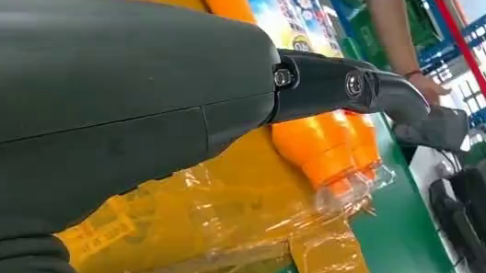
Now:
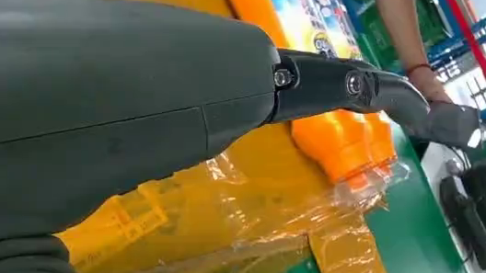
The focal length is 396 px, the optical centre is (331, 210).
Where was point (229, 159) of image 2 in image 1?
[204, 165]
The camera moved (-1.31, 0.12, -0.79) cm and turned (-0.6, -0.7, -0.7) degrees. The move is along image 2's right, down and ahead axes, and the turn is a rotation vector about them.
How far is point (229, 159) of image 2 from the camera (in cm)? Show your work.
In image 1: (204, 165)
Lens distortion: small
Corrected for the turn = (204, 165) rotated by (0.6, 0.7, 0.7) degrees = (210, 159)
Shift in x = 210 - 229 = -19 px
Pixels from centre = 210 - 331 = -121 px
Depth = (focal length * move right - pixels from centre * move ahead) / shift = (396 * (-1.31) - (-121) * (-0.79)) / (-19) = (-518.76 - 95.59) / (-19) = -614.35 / (-19) = 32.3 cm
